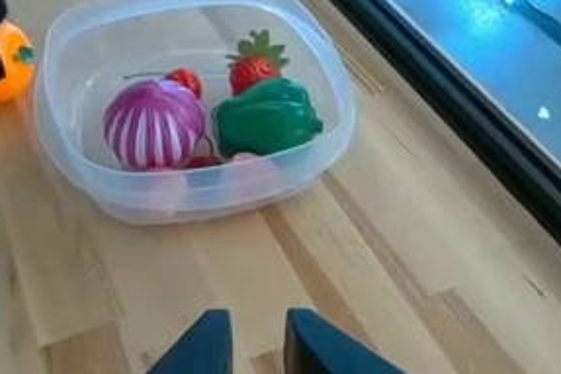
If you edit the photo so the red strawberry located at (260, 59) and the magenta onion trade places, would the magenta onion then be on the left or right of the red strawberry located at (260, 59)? Right.
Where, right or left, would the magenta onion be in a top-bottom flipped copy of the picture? Left.
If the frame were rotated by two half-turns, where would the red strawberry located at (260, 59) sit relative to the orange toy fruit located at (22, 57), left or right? Right.
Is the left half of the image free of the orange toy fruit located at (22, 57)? No.
